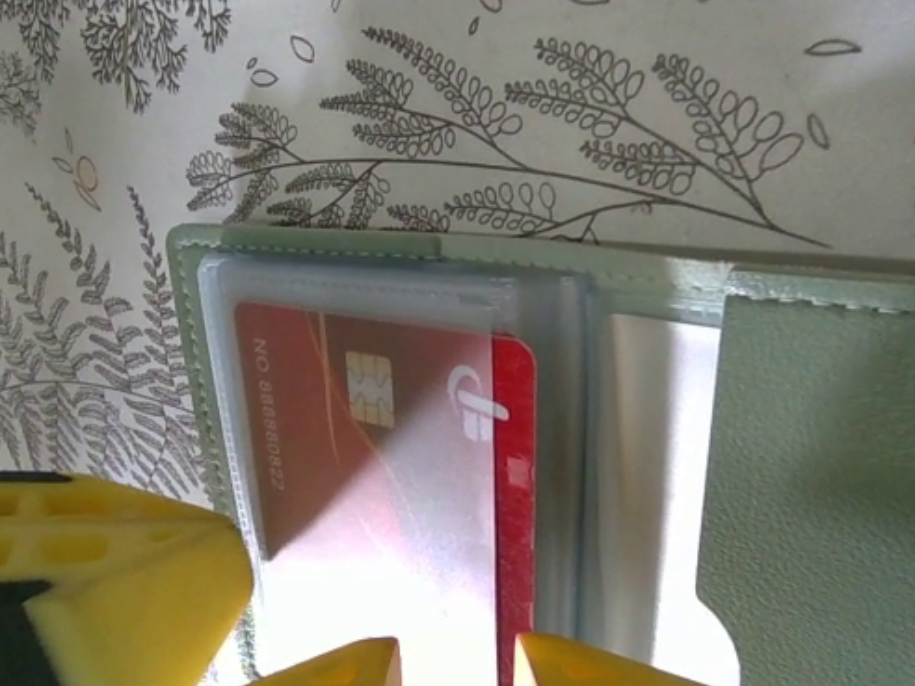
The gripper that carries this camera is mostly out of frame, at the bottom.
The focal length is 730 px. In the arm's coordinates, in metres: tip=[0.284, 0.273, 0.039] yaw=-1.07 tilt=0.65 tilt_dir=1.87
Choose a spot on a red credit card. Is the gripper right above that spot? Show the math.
Red credit card: pixel (389, 450)
Going straight down, the gripper lands at: (519, 614)
Gap right in the picture: about -0.022 m
Gap up in the picture: about 0.020 m
Picture right, in the arm's axes = (cos(yaw), sin(yaw)) = (cos(-1.07), sin(-1.07)) = (0.480, -0.877)
Picture up, in the arm's axes = (-sin(yaw), cos(yaw)) = (0.877, 0.480)
Move = gap right * picture right + gap up * picture up = -0.022 * (0.480, -0.877) + 0.020 * (0.877, 0.480) = (0.007, 0.029) m
New position = tip + move = (0.284, 0.273) + (0.007, 0.029) = (0.291, 0.302) m
Length of the move = sqrt(0.007^2 + 0.029^2) = 0.030 m
Lined up (within 0.02 m)? 0.030 >= 0.02, so no
